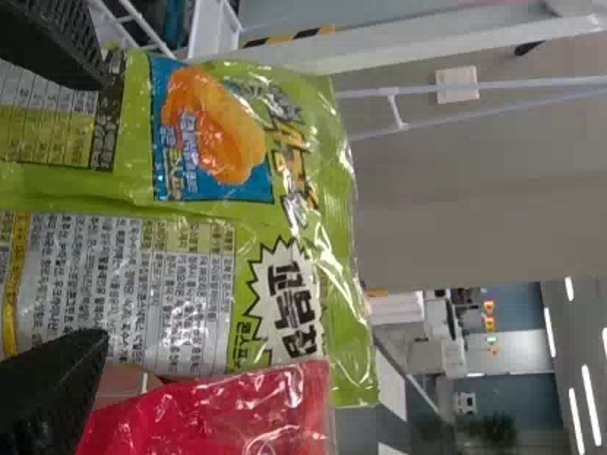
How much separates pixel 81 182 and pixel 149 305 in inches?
2.09

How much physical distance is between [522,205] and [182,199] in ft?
5.006

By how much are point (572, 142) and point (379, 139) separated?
516mm

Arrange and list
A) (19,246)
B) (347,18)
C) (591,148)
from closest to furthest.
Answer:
(19,246), (591,148), (347,18)

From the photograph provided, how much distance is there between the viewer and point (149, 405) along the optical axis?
0.192 meters

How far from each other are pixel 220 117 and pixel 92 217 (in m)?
0.067

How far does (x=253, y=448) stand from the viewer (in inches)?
7.92

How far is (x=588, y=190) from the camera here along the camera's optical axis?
1519 millimetres

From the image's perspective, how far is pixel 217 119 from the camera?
0.243 meters

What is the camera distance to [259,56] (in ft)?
1.001

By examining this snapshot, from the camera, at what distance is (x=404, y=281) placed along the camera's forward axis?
2.208m

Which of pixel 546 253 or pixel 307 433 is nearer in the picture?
pixel 307 433

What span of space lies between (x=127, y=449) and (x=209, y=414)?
1.13 inches

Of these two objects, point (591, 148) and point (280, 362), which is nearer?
point (280, 362)

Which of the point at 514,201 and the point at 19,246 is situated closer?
the point at 19,246

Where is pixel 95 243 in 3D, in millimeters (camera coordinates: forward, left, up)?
(213, 76, -6)

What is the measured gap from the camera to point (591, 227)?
5.690 feet

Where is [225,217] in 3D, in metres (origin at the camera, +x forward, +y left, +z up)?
(0.229, 0.030, 0.004)

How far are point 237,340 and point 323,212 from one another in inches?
2.88

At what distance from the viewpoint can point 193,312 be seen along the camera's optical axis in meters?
0.216

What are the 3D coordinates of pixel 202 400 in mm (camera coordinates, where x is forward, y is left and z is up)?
(201, 34, -59)

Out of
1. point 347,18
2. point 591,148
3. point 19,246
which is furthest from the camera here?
point 347,18

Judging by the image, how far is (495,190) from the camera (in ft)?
4.998
